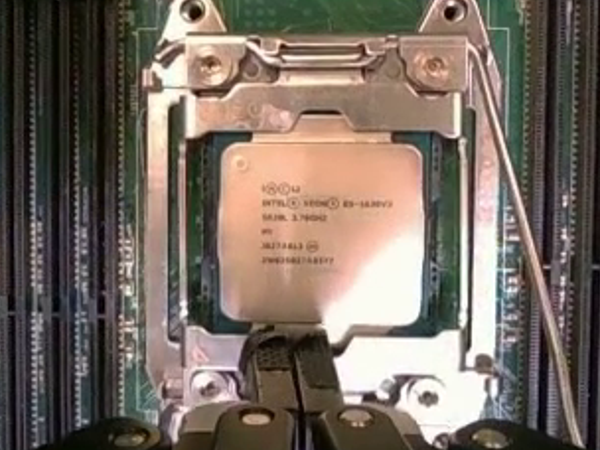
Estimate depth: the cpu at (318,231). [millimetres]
approximately 166 mm
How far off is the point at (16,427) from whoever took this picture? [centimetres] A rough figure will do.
approximately 18 cm
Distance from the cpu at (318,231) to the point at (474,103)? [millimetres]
approximately 43 mm
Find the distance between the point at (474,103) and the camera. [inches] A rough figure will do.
approximately 7 in
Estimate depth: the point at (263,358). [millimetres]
approximately 152 mm
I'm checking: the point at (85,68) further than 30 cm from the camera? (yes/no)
no
